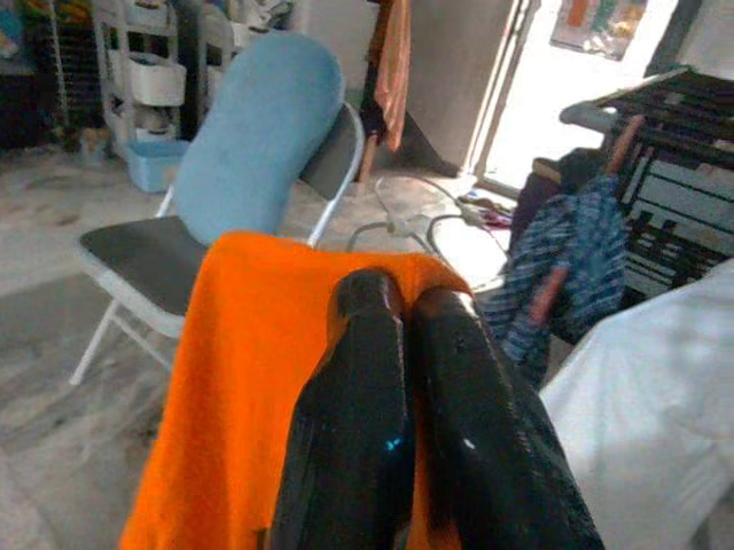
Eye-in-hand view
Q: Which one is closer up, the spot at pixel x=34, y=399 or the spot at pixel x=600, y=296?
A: The spot at pixel x=600, y=296.
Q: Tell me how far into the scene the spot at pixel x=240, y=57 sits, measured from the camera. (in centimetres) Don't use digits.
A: Ninety-four centimetres.
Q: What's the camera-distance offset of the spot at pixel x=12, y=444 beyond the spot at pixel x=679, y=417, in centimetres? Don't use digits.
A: Thirty-four centimetres.
